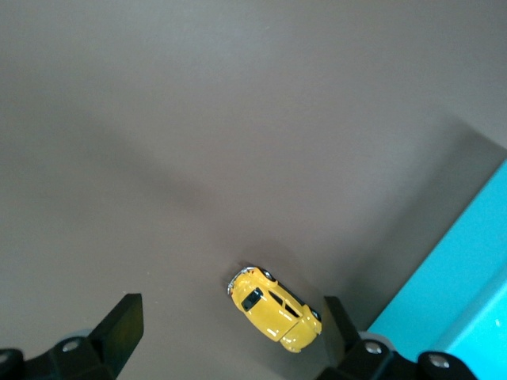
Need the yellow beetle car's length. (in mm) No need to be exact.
107
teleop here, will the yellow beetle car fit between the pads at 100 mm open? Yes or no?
yes
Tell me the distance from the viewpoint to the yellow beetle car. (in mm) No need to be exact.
304
